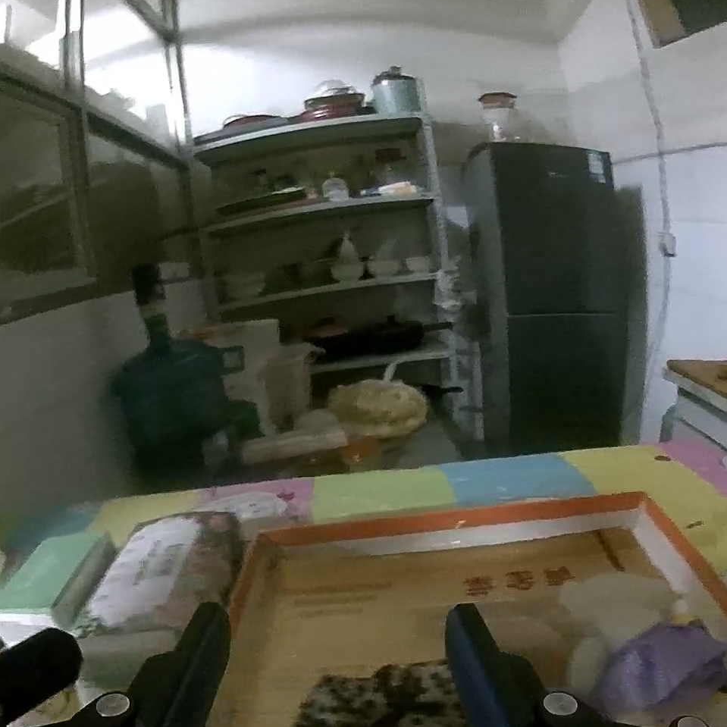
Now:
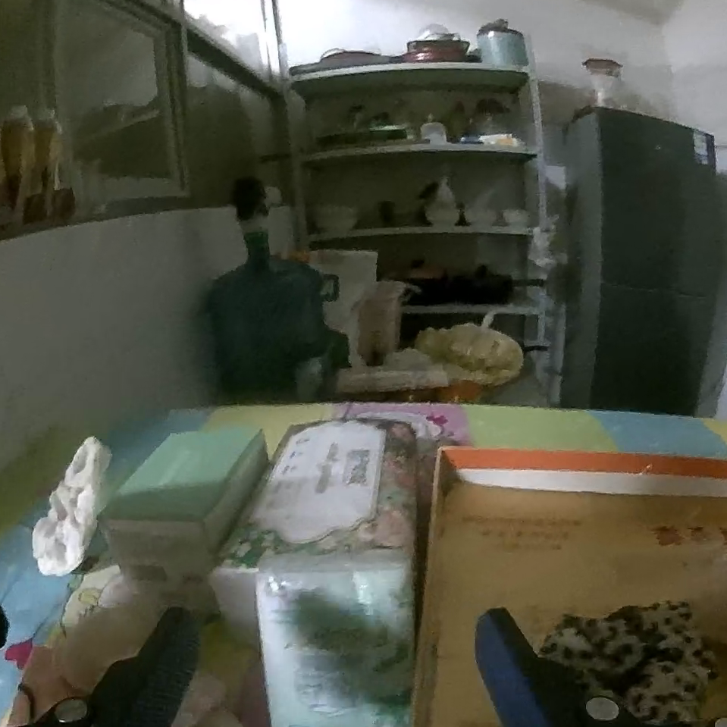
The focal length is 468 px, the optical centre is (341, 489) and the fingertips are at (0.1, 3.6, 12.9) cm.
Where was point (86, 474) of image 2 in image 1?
out of view
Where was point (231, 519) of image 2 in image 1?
[75, 609]
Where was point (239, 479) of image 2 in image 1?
[83, 576]
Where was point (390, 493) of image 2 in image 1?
[187, 581]
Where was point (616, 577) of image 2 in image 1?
[413, 632]
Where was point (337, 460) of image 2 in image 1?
[155, 555]
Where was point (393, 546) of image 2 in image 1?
[177, 625]
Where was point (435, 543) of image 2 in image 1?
[251, 616]
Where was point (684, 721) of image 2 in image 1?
out of view
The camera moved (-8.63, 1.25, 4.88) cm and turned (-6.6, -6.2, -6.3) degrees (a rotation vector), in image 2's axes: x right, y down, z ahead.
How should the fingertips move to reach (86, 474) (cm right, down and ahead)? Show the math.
Same point in image 1: out of view, so can't triangulate
Depth ~ 25.4 cm
Right of the camera ~ -15.5 cm
Down from the camera ~ -0.9 cm
Offset = (right, down, depth) - fingertips = (-15.5, -0.9, 25.4) - (0.1, 3.6, 12.9) = (-15.6, -4.5, 12.5) cm
Would the fingertips close on that exact spot? no
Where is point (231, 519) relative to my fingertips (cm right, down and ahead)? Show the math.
Same point in image 1: (75, 609)
Lens distortion: too large to triangulate
Depth ~ 21.9 cm
Right of the camera = (x - centre x) * depth / focal length = (231 - 341) * 21.9 / 468 = -5.1 cm
Down from the camera = (y - centre y) * depth / focal length = (519 - 489) * 21.9 / 468 = 1.4 cm
Offset = (right, down, depth) - fingertips = (-5.1, 1.4, 21.9) - (0.1, 3.6, 12.9) = (-5.2, -2.2, 9.0) cm
Would the fingertips close on that exact spot? no
